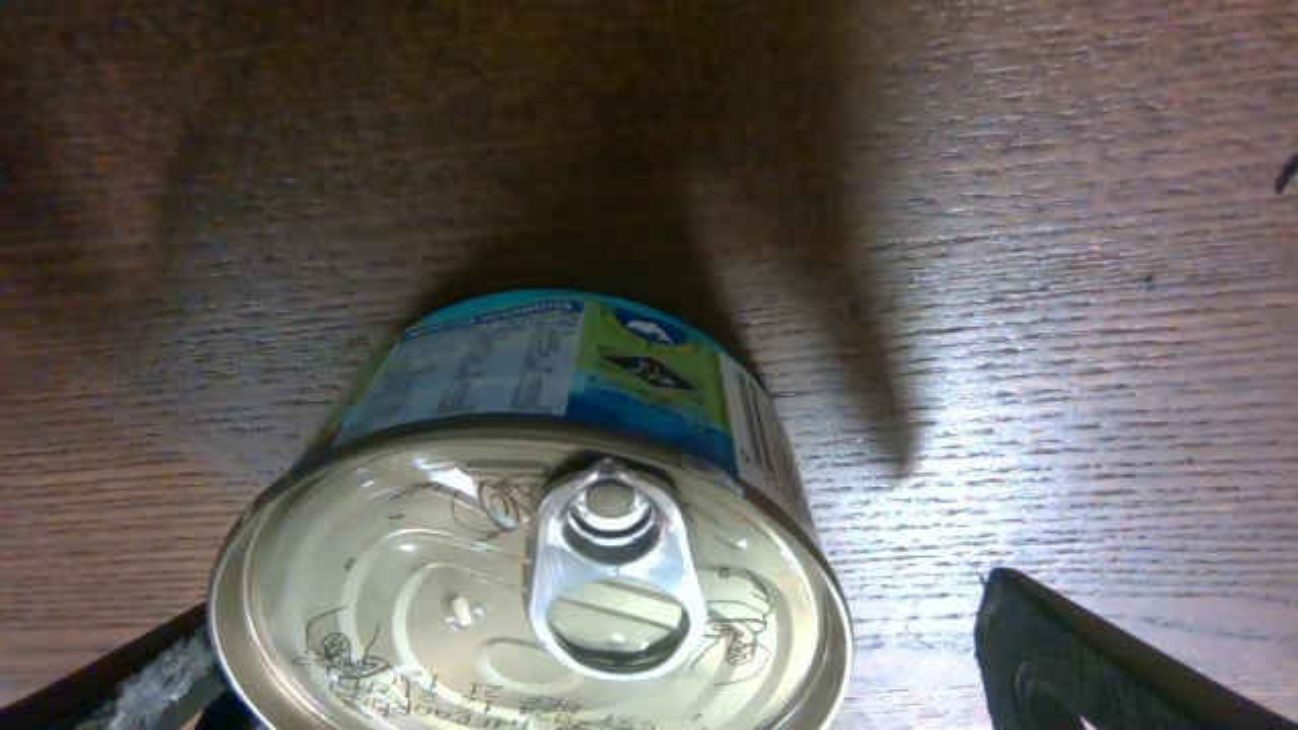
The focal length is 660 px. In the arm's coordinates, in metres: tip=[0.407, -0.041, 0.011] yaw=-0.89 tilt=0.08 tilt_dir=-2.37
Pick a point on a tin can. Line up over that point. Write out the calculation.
Tin can: pixel (524, 558)
Spot straight below the gripper: (641, 604)
Gap right in the picture ≈ -0.013 m
Gap up in the picture ≈ 0.022 m
Picture right, in the arm's axes = (cos(yaw), sin(yaw)) = (cos(-0.89), sin(-0.89)) = (0.629, -0.777)
Picture up, in the arm's axes = (-sin(yaw), cos(yaw)) = (0.777, 0.629)
Move = gap right × picture right + gap up × picture up = -0.013 × (0.629, -0.777) + 0.022 × (0.777, 0.629) = (0.009, 0.024) m
New position = tip + move = (0.407, -0.041) + (0.009, 0.024) = (0.416, -0.017) m
Length of the move = √(0.009² + 0.024²) = 0.026 m
Lined up before the move (within 0.02 m)? 0.026 ≥ 0.02, so no
